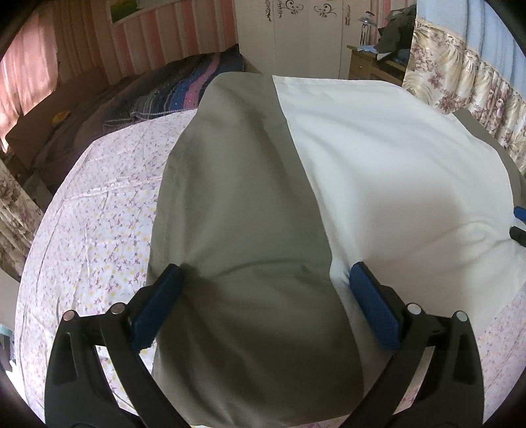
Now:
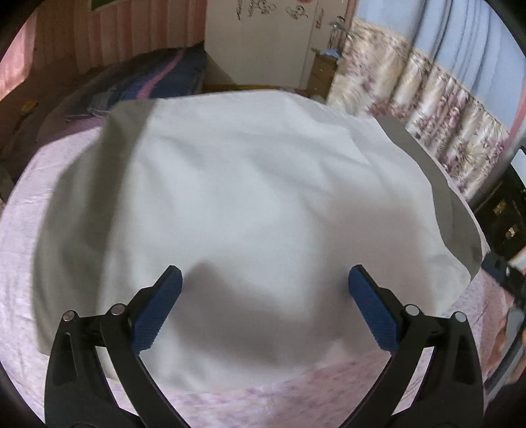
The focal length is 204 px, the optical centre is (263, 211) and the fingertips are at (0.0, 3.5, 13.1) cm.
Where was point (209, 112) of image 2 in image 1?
[340, 96]
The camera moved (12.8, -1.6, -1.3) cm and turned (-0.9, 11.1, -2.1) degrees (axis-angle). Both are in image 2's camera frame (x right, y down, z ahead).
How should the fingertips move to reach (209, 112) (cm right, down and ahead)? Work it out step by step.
Same point in image 1: (340, 96)
Lens distortion: too large to triangulate
Depth by eye: about 23.3 cm
Right of the camera: about -6.9 cm
Down from the camera: about -12.6 cm
From the fingertips = (right, down, depth) - fingertips = (-6.9, -12.6, 23.3) - (0.0, 3.5, 13.1) = (-6.9, -16.1, 10.2) cm
Between the fingers? no
